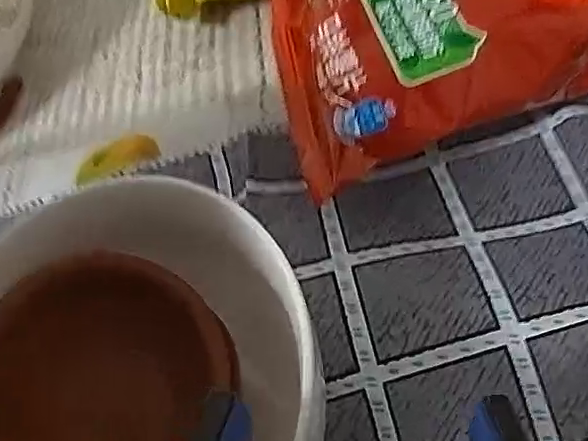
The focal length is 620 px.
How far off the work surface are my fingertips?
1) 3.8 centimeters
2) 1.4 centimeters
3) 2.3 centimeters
1

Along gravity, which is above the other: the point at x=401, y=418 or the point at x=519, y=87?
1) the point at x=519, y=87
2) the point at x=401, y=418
1

